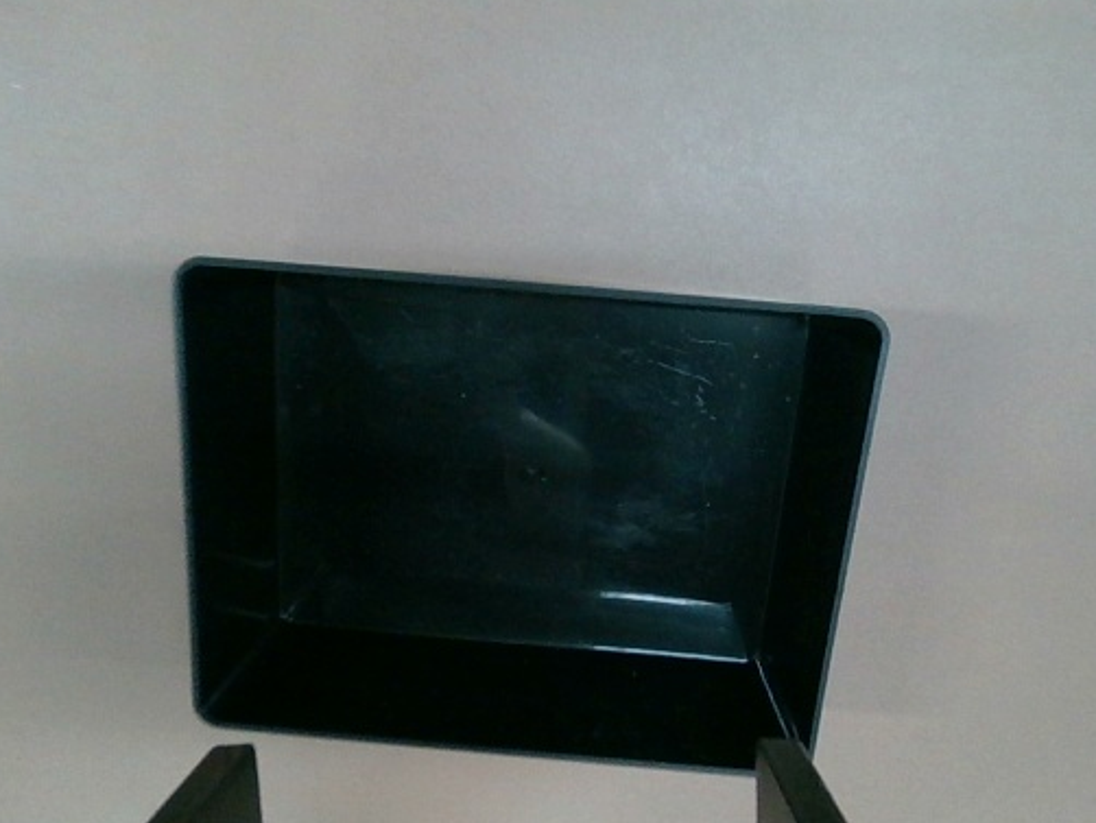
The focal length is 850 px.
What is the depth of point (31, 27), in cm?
45.1
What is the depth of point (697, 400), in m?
0.489
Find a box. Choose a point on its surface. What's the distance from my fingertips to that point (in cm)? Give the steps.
Where the fingertips would meet: at (508, 754), depth ≈ 16.4 cm
Box: at (522, 518), depth ≈ 51.5 cm
Forward = object depth - fingertip depth = 51.5 - 16.4 = 35.1 cm
Right of the fingertips ≈ -1.4 cm
Down from the fingertips ≈ -1.6 cm
Distance = sqrt(forward^2 + right^2 + down^2) = sqrt(35.1^2 + (-1.4)^2 + (-1.6)^2) = 35.2 cm
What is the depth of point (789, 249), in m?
0.465
